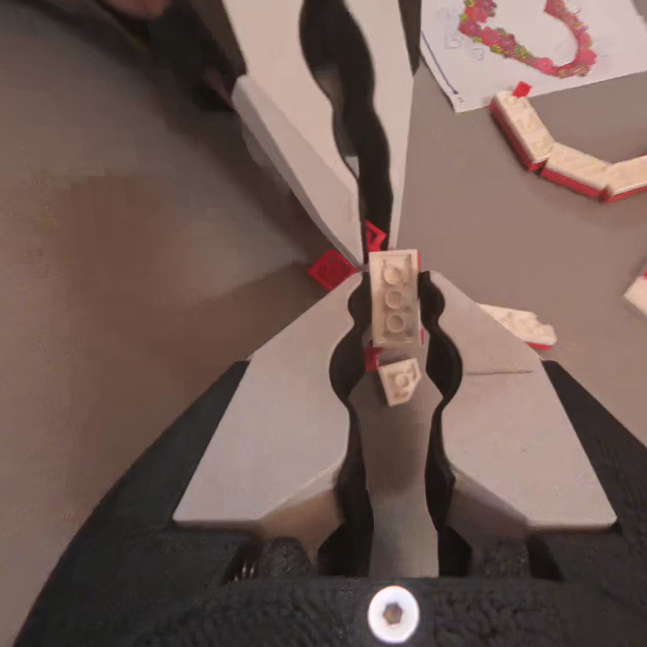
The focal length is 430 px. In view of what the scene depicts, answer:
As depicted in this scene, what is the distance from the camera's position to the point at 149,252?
0.20 metres

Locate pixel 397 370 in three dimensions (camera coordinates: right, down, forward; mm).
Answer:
(33, 20, 176)

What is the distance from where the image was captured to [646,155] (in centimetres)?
20.5

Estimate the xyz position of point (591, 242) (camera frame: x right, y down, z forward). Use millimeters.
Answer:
(139, -41, 199)

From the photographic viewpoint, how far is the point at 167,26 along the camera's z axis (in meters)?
0.14

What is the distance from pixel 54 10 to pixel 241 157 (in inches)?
5.31

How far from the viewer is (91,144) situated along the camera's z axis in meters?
0.22

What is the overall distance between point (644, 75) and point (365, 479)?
0.30 meters

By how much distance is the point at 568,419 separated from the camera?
0.242 ft

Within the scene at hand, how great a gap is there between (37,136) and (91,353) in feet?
0.37

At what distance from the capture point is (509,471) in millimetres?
67

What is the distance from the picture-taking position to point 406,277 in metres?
0.14

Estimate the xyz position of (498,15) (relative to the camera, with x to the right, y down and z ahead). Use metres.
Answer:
(0.113, -0.196, 0.256)

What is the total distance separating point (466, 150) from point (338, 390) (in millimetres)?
179

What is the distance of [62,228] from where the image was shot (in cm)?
20.4

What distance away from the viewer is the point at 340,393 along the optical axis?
0.10 metres
